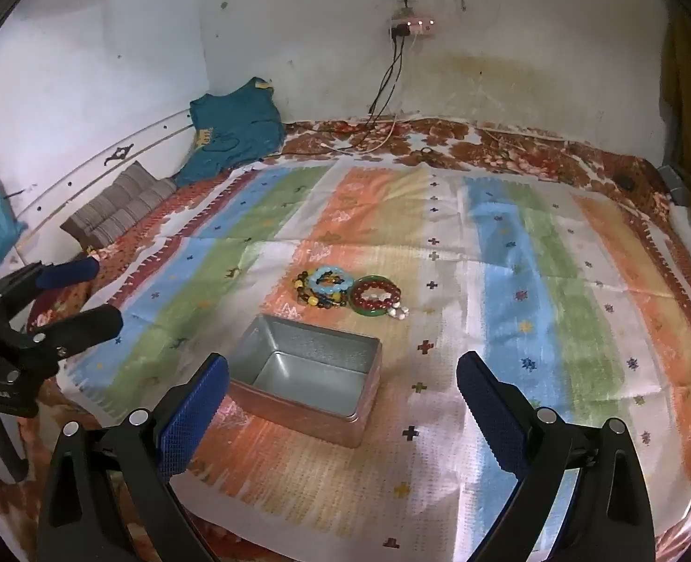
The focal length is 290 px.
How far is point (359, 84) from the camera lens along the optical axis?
940 millimetres

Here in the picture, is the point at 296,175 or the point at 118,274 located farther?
the point at 296,175

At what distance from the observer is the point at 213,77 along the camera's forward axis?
3.430 ft

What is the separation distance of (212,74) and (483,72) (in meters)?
1.226

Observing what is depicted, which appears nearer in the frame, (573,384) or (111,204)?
(573,384)

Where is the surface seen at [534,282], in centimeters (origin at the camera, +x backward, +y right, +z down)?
(-38.3, 29.9, 0.2)

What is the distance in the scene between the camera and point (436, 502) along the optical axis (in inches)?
7.18

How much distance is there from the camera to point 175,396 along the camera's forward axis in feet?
0.248

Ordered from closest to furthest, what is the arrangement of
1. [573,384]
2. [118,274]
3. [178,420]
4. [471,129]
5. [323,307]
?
[178,420], [573,384], [323,307], [118,274], [471,129]

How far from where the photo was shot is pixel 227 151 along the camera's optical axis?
2.978 feet

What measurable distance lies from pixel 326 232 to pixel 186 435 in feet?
1.623

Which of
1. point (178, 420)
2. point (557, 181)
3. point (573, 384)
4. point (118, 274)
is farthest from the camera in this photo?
point (557, 181)

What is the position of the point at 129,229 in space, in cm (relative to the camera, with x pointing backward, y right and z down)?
(-66.5, -64.4, -15.2)

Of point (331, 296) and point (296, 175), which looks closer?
point (331, 296)

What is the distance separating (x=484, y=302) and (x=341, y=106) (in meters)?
1.014

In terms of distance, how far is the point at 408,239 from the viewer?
0.496 meters

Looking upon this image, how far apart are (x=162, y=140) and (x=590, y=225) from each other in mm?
1491

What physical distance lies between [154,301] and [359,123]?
3.177ft

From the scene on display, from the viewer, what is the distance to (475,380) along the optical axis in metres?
0.094

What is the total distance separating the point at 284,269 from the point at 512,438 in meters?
0.437

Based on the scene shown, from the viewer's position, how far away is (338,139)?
95.0 centimetres

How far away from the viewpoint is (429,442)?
0.231m

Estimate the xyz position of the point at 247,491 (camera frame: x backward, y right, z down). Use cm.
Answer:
(-19.9, -9.0, 19.2)
